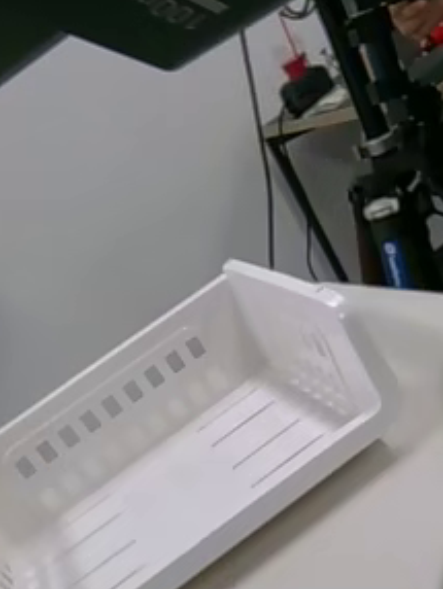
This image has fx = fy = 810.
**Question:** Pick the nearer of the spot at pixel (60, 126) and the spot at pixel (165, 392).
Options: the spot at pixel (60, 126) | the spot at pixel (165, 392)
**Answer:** the spot at pixel (165, 392)

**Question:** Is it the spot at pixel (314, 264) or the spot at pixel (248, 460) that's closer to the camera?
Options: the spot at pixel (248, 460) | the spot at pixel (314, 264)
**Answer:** the spot at pixel (248, 460)

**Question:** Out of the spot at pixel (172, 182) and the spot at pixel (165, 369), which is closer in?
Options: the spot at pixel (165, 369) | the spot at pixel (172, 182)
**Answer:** the spot at pixel (165, 369)

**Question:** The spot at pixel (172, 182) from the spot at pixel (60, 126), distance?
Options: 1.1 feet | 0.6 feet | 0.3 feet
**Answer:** 1.1 feet

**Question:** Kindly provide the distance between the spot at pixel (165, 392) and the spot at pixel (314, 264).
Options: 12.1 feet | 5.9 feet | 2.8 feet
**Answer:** 5.9 feet

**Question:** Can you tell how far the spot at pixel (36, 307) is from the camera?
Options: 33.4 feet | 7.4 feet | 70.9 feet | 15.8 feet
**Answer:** 7.4 feet

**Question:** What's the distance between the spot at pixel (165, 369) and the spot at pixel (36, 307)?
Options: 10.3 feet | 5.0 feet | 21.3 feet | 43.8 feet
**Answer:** 5.0 feet

